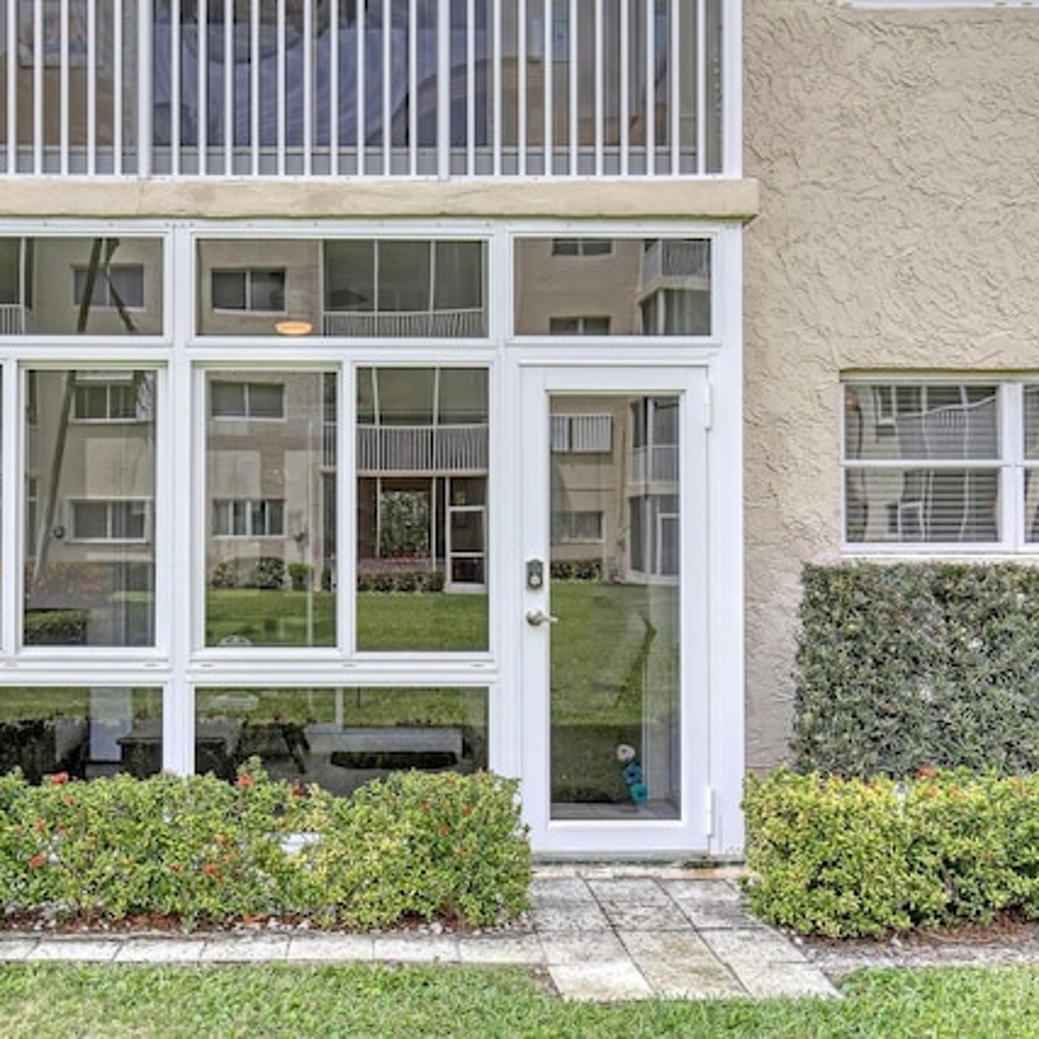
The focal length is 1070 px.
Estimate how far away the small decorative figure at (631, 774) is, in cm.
537.1
